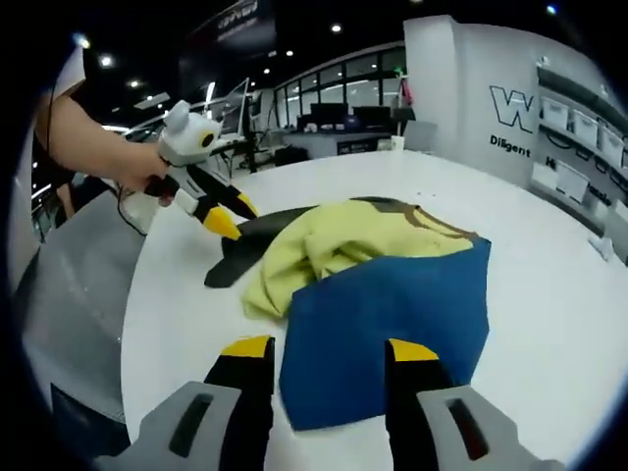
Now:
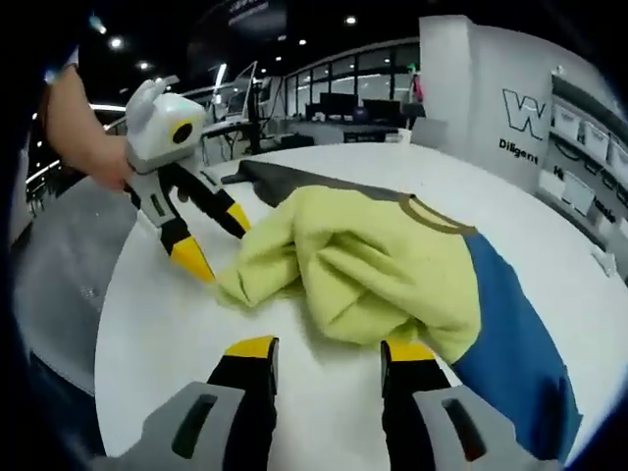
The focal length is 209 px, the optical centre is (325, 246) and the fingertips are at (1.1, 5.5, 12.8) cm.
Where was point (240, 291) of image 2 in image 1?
[269, 304]
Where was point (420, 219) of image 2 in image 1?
[424, 228]
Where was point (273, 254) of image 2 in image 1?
[292, 269]
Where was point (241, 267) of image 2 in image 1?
[266, 282]
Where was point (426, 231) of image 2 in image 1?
[429, 239]
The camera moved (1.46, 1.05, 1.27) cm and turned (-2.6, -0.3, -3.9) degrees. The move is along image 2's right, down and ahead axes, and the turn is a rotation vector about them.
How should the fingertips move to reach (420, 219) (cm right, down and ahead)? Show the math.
Match in image 1: (424, 228)
Lens distortion: small
With the camera's turn undone = (424, 228) rotated by (2.6, 0.3, 3.9) degrees = (427, 225)
Disparity in x = 427 - 420 = 7 px, too small to triangulate
Depth ≈ 27.6 cm
Right of the camera ≈ 13.6 cm
Down from the camera ≈ -3.8 cm
Offset = (right, down, depth) - fingertips = (13.6, -3.8, 27.6) - (1.1, 5.5, 12.8) = (12.5, -9.3, 14.8) cm
Between the fingers? no
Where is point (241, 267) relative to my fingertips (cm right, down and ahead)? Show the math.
Match in image 1: (266, 282)
Lens distortion: too large to triangulate
Depth ≈ 16.1 cm
Right of the camera ≈ -6.8 cm
Down from the camera ≈ 1.7 cm
Offset = (right, down, depth) - fingertips = (-6.8, 1.7, 16.1) - (1.1, 5.5, 12.8) = (-7.9, -3.8, 3.3) cm
Between the fingers? no
